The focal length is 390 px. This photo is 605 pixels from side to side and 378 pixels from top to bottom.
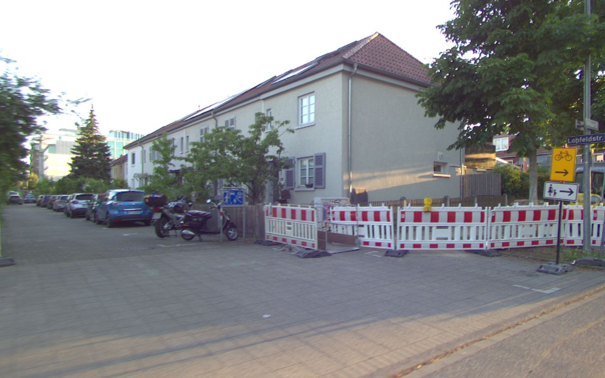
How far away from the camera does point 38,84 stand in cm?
767

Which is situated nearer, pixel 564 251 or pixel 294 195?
pixel 564 251

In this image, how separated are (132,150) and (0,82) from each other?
34169mm

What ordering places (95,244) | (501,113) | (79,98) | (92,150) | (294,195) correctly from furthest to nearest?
(92,150) → (294,195) → (95,244) → (79,98) → (501,113)

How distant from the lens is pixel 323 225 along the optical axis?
11.3m

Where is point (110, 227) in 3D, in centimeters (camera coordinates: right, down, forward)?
(-831, 159, 1730)

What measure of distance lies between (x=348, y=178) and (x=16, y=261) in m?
10.4

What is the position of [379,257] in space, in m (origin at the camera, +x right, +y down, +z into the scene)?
(1.70, 1.45, 8.59)

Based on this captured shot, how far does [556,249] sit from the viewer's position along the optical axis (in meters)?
8.97

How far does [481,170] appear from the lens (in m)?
21.7

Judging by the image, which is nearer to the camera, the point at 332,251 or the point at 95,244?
the point at 332,251

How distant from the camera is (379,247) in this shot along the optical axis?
968 centimetres

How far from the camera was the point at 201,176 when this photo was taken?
15531 mm

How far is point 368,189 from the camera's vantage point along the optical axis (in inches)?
611

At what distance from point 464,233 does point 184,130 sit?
70.8 ft

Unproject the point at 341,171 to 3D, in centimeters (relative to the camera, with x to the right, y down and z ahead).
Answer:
(150, -64, 1480)

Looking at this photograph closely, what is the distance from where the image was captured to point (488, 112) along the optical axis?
1014 cm

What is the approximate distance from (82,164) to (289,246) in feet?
169

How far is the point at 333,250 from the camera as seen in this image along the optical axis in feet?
30.4

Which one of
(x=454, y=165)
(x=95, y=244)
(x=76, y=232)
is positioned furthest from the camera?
(x=454, y=165)

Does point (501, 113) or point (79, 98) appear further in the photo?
point (79, 98)

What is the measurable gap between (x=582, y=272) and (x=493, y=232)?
4639mm

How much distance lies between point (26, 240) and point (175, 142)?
59.9 ft
